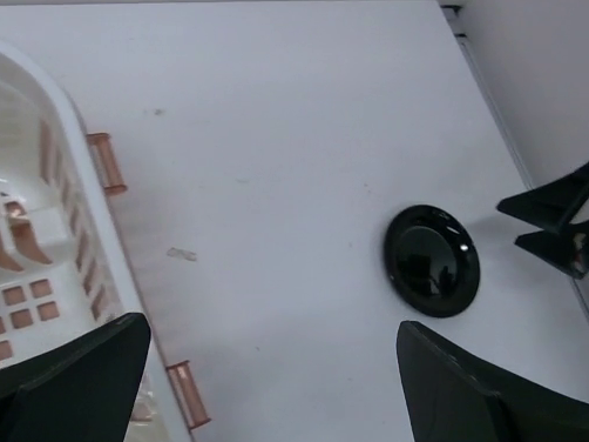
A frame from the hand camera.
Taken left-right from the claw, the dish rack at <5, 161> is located 25.2 cm left.
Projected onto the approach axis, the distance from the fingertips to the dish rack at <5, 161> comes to 25.7 cm.
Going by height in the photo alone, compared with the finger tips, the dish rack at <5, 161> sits higher.
